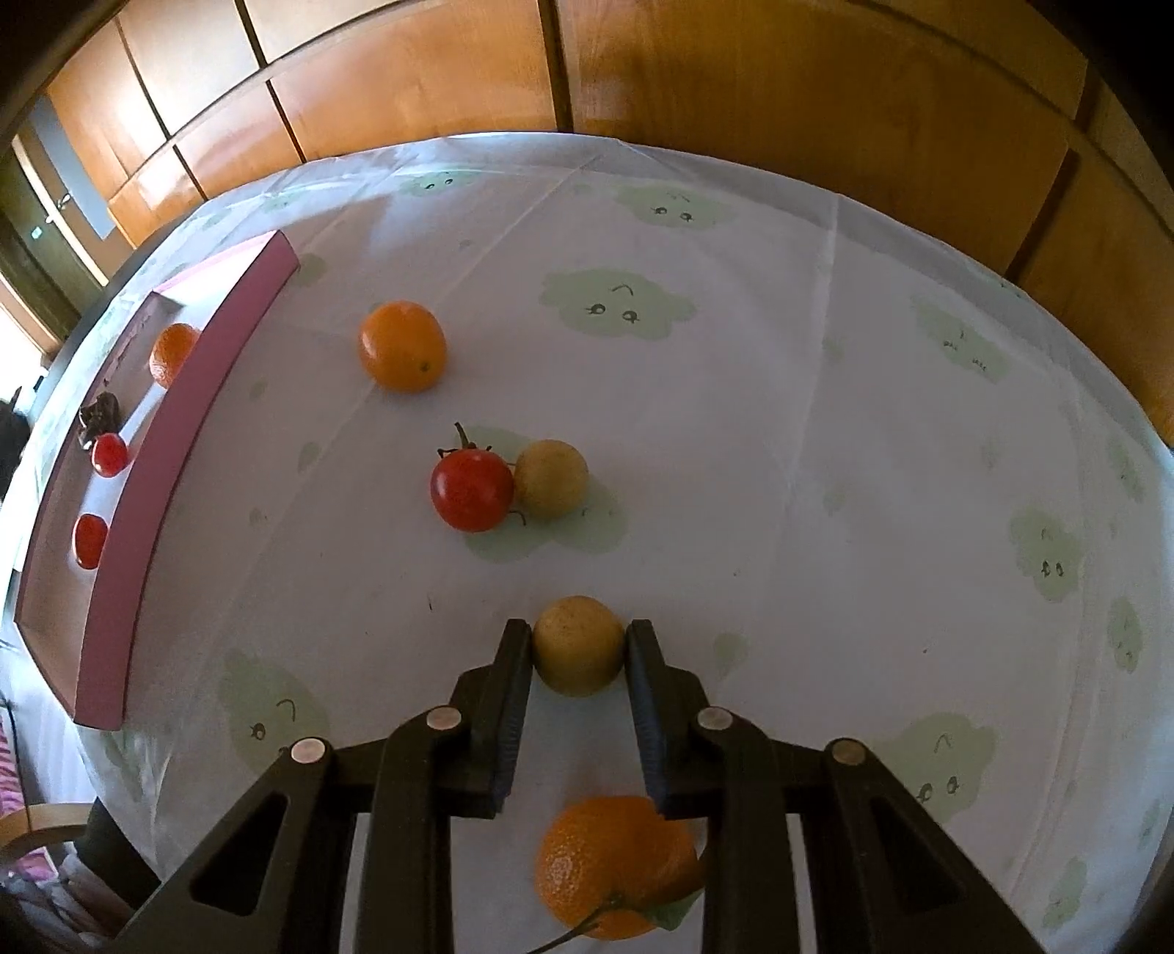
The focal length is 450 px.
**I need to know which is nearer the camera, the small tan round fruit at column 577, row 661 or the cloud-print tablecloth at column 808, row 441.**
the small tan round fruit

**What's the actual width across the red tomato at column 472, row 490?**
roughly 2.6 centimeters

**How far away does the red tomato at column 472, row 490 sit from the point where this was shot?**
roughly 12.8 centimeters

